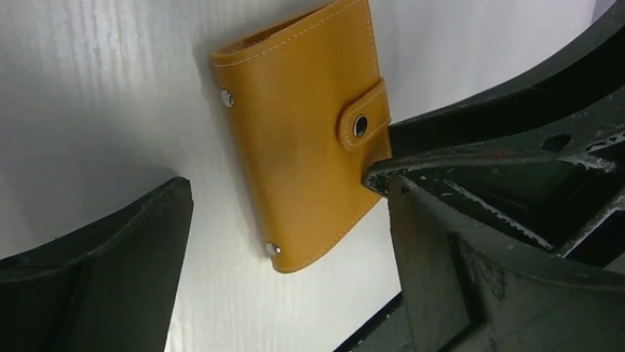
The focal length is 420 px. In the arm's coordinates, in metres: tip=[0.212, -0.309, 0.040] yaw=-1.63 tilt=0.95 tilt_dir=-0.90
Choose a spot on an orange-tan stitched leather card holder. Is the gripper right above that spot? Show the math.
Orange-tan stitched leather card holder: at (304, 94)
Where the gripper would land: (259, 175)
Gap right in the picture ≈ 0.019 m
Gap up in the picture ≈ 0.029 m
Picture right, in the arm's axes = (cos(yaw), sin(yaw)) = (cos(-1.63), sin(-1.63)) = (-0.059, -0.998)
Picture up, in the arm's axes = (-sin(yaw), cos(yaw)) = (0.998, -0.059)
Move = gap right · picture right + gap up · picture up = 0.019 · (-0.059, -0.998) + 0.029 · (0.998, -0.059) = (0.028, -0.021) m
Target = tip + move = (0.212, -0.309) + (0.028, -0.021) = (0.240, -0.330) m
Distance to move = √(0.028² + (-0.021)²) = 0.035 m
Lined up (within 0.02 m)? 0.035 ≥ 0.02, so no
